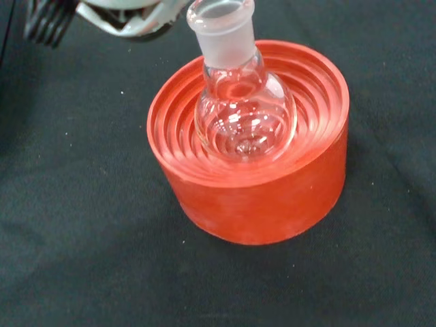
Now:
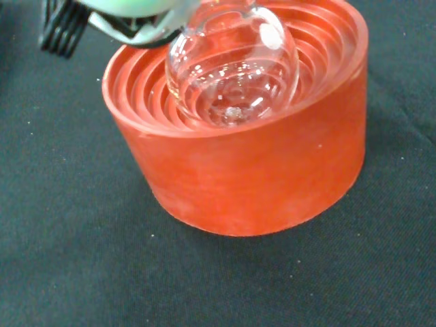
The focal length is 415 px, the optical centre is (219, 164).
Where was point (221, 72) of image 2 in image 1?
[238, 124]
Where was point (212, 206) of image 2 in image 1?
[230, 226]
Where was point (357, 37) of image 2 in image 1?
[342, 102]
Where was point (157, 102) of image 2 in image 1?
[186, 139]
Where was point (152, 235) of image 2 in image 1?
[183, 241]
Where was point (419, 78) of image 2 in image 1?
[392, 110]
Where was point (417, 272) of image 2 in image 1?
[376, 275]
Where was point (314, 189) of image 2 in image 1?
[306, 213]
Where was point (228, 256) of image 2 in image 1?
[242, 260]
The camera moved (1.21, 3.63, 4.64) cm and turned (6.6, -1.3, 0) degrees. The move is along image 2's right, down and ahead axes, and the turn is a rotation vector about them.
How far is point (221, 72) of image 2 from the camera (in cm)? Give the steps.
Match in image 1: (238, 124)
Lens distortion: small
Without the rotation = (238, 124) rotated by (-6.6, 1.3, 0) degrees = (247, 172)
Disparity in y = 172 - 72 = 100 px
Pixels from centre = 172 - 164 = 8 px
Depth = (focal length × move down - pixels from centre × move ahead) / disparity = (415 × 3.63 - 8 × 4.64) / 100 = (1506.45 - 37.12) / 100 = 1469.33 / 100 = 14.7 cm
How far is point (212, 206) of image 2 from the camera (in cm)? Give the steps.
Match in image 1: (230, 226)
Lens distortion: small
Without the rotation = (230, 226) rotated by (-6.6, 1.3, 0) degrees = (240, 276)
Disparity in y = 276 - 206 = 70 px
Pixels from centre = 276 - 164 = 112 px
Depth = (focal length × move down - pixels from centre × move ahead) / disparity = (415 × 3.63 - 112 × 4.64) / 70 = (1506.45 - 519.68) / 70 = 986.77 / 70 = 14.1 cm
